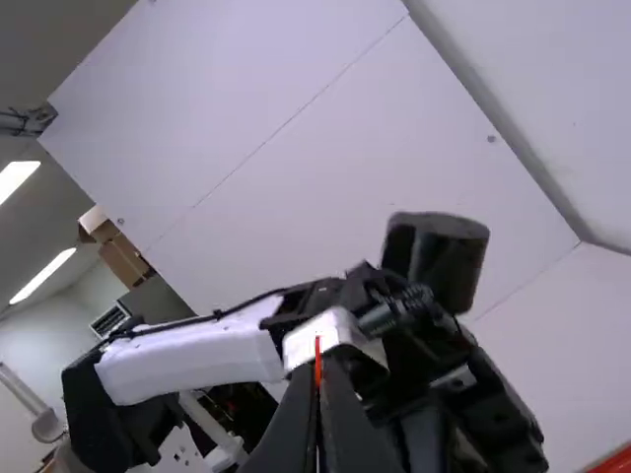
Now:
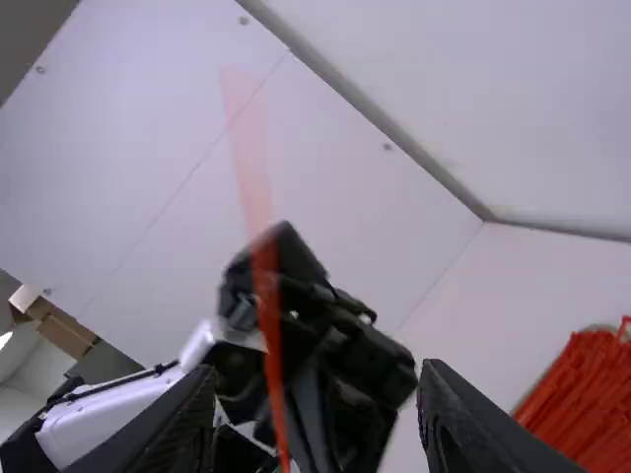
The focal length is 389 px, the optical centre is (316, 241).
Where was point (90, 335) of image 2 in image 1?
[143, 266]
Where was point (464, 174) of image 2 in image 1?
[575, 184]
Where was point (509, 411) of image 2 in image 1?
[588, 458]
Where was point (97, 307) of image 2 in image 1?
[163, 246]
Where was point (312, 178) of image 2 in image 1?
[402, 158]
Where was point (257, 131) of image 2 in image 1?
[355, 97]
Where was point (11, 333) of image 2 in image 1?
[74, 249]
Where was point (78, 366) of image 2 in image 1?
[129, 295]
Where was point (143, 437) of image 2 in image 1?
on the gripper
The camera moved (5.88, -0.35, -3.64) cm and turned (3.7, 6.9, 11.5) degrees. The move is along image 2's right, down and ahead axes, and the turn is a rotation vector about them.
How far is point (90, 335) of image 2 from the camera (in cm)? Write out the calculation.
Match in image 1: (143, 266)
Lens distortion: small
Without the rotation = (143, 266) rotated by (-3.7, -6.9, -11.5) degrees = (94, 335)
Shift in x = 94 - 90 = 4 px, too small to triangulate
Estimated depth ~ 274.8 cm
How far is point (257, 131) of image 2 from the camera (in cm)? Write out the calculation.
Match in image 1: (355, 97)
Lens distortion: small
Without the rotation = (355, 97) rotated by (-3.7, -6.9, -11.5) degrees = (282, 125)
Shift in x = 282 - 257 = 25 px
Pixels from centre = 282 - 316 = -34 px
Depth = (focal length * move right - pixels from centre * move ahead) / shift = (389 * 5.88 - (-34) * (-3.64)) / 25 = (2287.32 - 123.76) / 25 = 2163.56 / 25 = 86.5 cm
